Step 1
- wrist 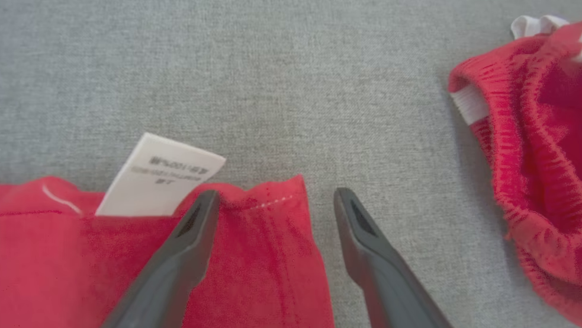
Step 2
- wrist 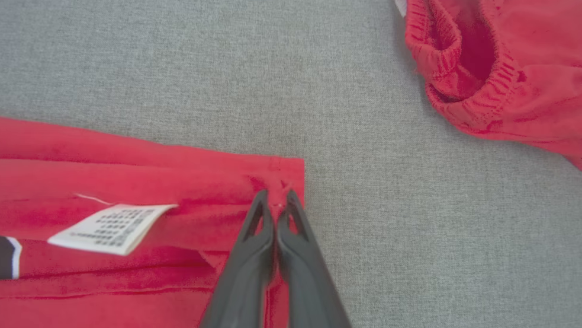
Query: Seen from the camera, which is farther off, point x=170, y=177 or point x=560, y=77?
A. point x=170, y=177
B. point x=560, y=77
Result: B
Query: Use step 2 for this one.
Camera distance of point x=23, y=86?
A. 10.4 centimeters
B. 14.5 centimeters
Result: B
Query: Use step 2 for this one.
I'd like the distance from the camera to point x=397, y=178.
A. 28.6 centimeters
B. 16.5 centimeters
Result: B
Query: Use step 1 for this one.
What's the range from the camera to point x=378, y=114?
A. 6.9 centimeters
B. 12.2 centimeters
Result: B
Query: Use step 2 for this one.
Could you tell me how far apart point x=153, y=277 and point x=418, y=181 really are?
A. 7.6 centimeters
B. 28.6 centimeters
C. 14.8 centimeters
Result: C
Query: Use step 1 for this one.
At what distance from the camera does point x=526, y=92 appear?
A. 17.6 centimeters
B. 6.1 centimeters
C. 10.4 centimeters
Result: C
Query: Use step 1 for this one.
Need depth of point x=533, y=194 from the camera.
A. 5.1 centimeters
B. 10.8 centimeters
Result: B
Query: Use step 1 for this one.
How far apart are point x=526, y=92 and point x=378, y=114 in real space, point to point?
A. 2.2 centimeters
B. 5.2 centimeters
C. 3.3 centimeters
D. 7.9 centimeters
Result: B
